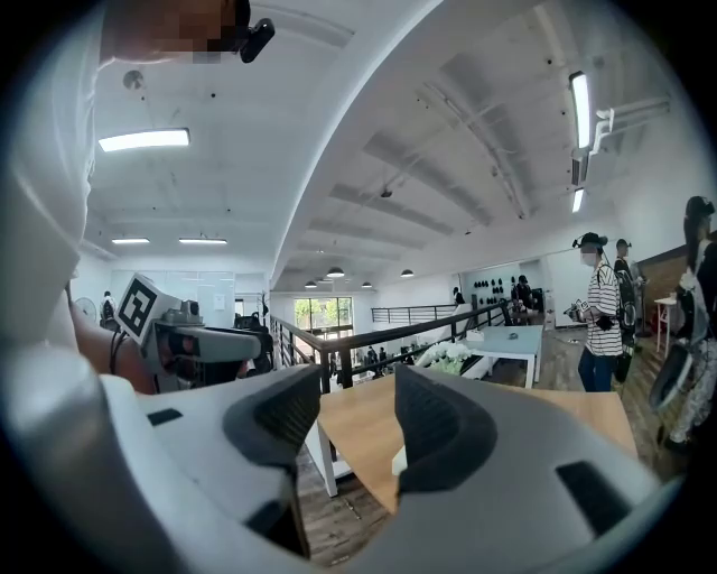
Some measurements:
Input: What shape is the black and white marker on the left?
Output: square
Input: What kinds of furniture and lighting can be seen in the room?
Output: tables, ceiling lights
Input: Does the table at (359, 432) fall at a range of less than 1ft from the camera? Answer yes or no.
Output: No
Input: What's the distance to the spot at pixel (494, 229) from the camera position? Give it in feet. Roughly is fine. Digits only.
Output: 15
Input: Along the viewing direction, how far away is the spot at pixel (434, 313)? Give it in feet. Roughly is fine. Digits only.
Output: 22
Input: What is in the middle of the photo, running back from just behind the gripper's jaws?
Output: a dark railing
